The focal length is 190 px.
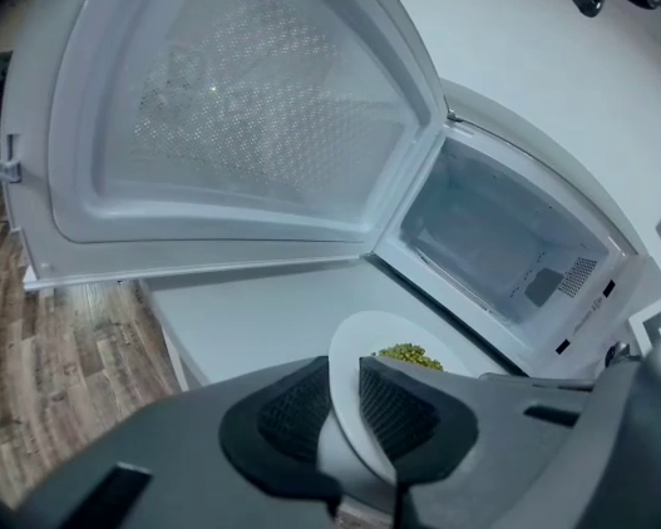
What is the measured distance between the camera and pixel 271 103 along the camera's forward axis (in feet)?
0.292

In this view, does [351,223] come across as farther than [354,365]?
Yes

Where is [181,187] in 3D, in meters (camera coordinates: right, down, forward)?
(-0.083, -0.043, 0.088)

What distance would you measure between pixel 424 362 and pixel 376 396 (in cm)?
7.0

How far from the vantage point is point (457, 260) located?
37.8 centimetres

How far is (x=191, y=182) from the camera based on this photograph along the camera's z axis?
0.090 metres

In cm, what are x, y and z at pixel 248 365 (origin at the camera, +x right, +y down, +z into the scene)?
(-4.8, 5.8, 9.8)

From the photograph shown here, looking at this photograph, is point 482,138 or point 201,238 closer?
point 201,238

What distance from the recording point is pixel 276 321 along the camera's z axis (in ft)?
0.436

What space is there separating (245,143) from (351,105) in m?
0.085

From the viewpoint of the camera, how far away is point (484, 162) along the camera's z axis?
0.191 metres

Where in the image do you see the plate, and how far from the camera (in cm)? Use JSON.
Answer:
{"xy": [359, 339], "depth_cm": 13.7}

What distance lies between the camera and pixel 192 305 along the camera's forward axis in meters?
0.112

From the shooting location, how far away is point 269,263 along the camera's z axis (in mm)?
161

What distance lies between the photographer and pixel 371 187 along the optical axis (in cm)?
20.0

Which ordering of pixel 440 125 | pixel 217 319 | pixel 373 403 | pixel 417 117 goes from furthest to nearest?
pixel 440 125
pixel 417 117
pixel 217 319
pixel 373 403

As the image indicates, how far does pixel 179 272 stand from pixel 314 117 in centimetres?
13.7

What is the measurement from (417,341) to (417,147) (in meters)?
0.216
